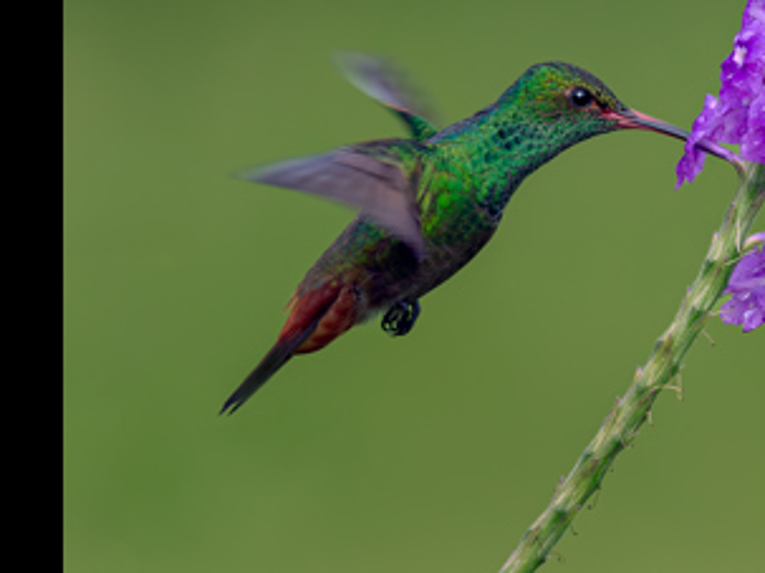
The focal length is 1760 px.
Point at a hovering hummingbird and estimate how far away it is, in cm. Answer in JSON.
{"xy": [425, 195], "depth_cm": 34.8}
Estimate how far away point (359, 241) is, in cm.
36.4
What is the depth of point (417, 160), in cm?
35.1
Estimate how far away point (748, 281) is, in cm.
31.7
